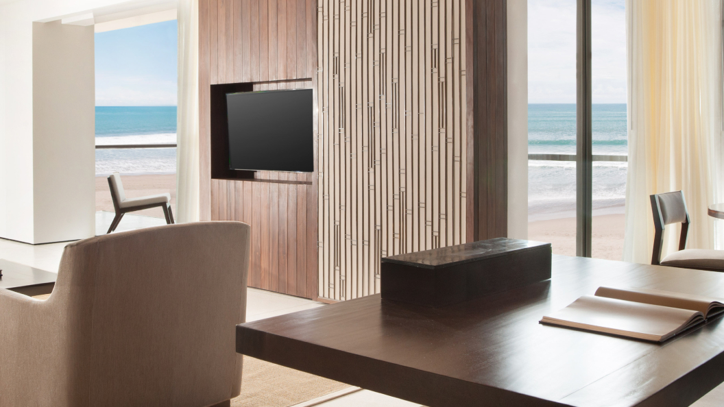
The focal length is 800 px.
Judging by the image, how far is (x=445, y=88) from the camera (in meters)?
4.55

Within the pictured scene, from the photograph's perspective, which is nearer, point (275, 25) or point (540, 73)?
point (275, 25)

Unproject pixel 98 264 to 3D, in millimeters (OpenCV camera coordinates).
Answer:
(-862, 201, 2543)

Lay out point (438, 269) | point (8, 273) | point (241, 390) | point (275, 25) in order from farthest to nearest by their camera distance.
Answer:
point (275, 25) → point (8, 273) → point (241, 390) → point (438, 269)

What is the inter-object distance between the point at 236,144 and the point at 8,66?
12.2 feet

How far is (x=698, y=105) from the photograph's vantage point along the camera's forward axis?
228 inches

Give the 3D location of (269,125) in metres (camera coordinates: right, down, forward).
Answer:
(-0.66, -0.55, 5.60)

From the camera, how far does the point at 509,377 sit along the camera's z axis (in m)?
1.22

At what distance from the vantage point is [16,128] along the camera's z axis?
797cm

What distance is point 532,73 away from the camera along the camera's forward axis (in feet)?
63.5

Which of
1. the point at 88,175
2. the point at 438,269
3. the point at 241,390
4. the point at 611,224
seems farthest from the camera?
the point at 611,224

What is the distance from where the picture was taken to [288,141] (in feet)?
18.0

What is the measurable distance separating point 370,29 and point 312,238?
1.42 metres

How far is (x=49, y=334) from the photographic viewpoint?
103 inches

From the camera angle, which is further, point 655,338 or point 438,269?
point 438,269

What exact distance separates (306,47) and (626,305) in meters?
3.98

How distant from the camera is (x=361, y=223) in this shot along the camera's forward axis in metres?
5.04

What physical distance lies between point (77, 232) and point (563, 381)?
7.75m

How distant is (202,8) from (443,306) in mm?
4910

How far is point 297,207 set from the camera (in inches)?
215

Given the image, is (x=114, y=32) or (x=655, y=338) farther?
(x=114, y=32)

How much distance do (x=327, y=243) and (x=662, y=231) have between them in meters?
2.00

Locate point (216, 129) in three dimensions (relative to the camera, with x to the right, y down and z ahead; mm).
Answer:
(-1100, -556, 5971)
